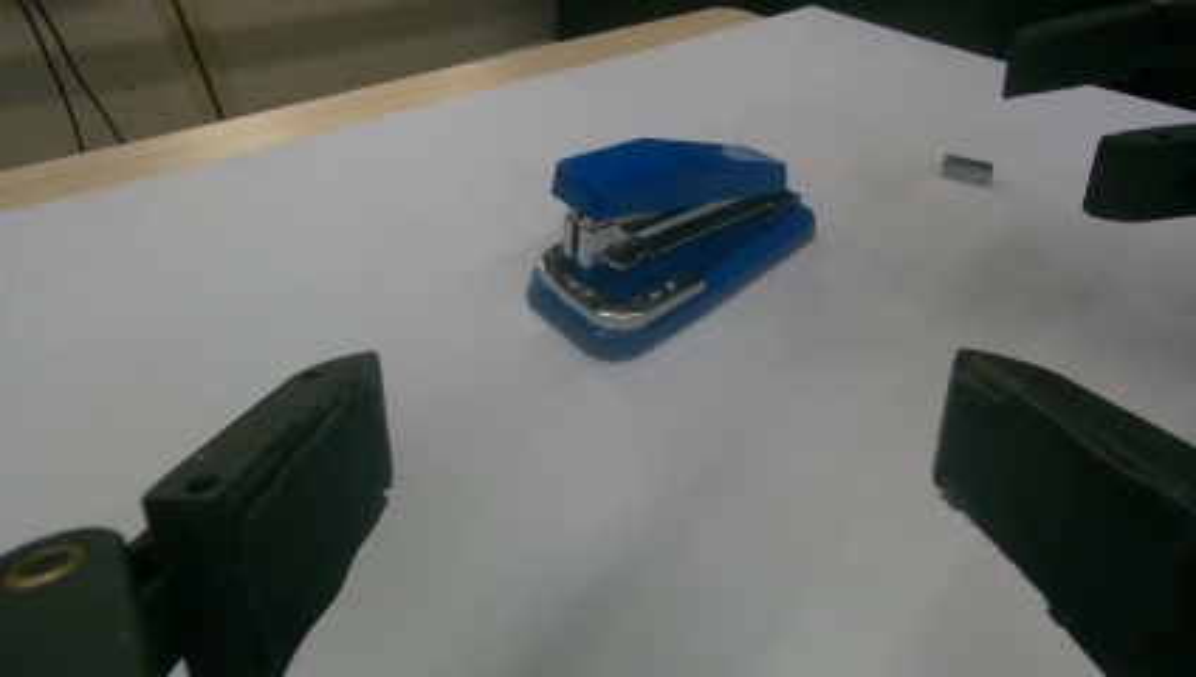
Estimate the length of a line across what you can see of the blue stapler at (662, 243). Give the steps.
Actual size ≈ 7.0 cm
Edge pixels: (601, 151), (706, 308)
Apparent size = √((706 - 601)² + (308 - 151)²) = 189 px
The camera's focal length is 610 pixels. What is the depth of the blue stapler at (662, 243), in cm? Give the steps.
Depth = focal length × actual size / apparent size = 610 × 7.0 / 189 = 22.6 cm
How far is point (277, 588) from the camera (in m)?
0.06
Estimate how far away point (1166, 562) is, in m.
0.06
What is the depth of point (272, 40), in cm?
125.3
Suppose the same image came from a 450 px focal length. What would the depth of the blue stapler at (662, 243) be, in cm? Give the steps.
Depth = focal length × actual size / apparent size = 450 × 7.0 / 189 = 16.7 cm
